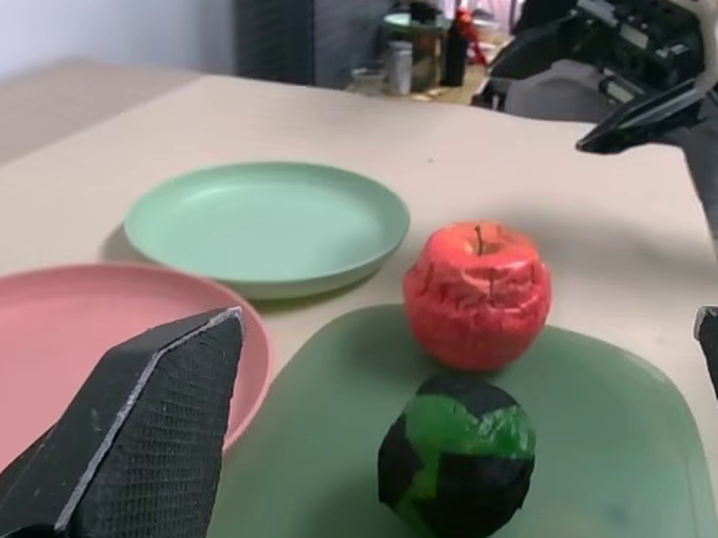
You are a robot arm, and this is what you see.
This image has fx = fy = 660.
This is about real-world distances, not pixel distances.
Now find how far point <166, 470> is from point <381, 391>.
256 millimeters
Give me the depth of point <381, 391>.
326 millimeters
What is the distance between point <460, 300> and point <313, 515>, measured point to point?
117 millimeters
